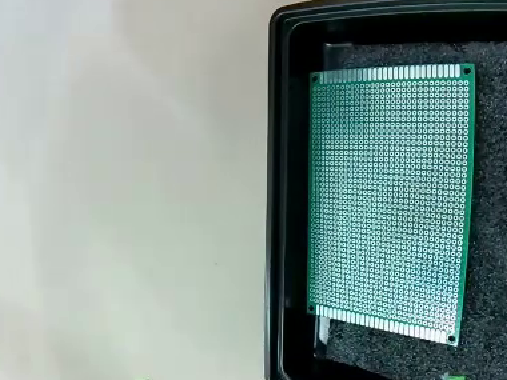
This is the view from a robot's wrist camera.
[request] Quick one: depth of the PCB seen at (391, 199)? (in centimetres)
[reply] about 20.9 centimetres
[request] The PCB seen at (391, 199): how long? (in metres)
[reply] about 0.121 metres
